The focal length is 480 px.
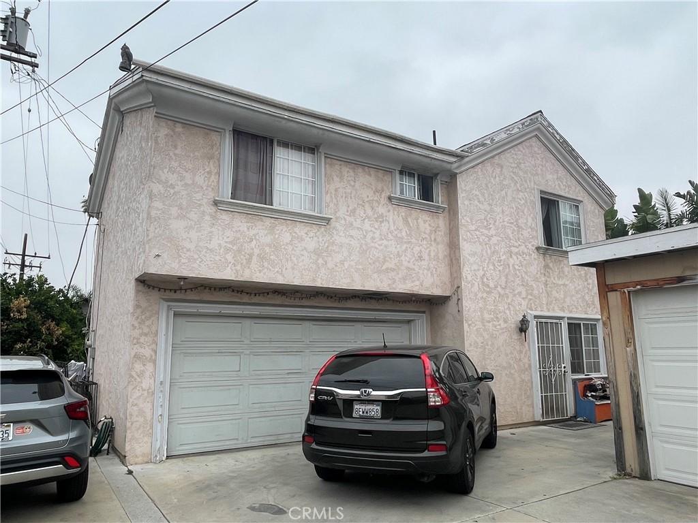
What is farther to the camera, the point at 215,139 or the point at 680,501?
the point at 215,139

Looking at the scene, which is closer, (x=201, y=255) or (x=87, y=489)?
(x=87, y=489)

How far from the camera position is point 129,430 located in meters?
6.98

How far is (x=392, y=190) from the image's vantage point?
380 inches

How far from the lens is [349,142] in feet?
29.1

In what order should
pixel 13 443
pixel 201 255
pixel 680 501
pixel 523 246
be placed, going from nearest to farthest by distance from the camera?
1. pixel 13 443
2. pixel 680 501
3. pixel 201 255
4. pixel 523 246

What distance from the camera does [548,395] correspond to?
35.4 ft

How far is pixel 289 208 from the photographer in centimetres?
843

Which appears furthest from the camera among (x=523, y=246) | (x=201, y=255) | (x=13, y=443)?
(x=523, y=246)

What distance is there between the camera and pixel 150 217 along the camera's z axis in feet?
23.0

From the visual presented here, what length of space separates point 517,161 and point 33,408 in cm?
1060

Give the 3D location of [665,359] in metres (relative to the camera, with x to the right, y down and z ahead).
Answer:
(3.97, 1.23, 5.98)

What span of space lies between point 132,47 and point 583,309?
37.2ft

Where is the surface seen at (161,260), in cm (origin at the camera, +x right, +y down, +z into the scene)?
(-275, -1, 697)

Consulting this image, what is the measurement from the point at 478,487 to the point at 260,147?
624 cm

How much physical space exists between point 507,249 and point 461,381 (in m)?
5.40

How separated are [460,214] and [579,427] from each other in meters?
5.18

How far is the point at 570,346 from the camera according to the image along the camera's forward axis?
453 inches

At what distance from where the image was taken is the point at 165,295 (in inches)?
297

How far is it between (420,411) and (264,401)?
4.14 m

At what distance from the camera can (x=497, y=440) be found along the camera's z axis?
872 cm

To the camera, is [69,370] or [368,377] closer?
[368,377]

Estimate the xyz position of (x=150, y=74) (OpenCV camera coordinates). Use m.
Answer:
(-2.87, -2.72, 6.91)
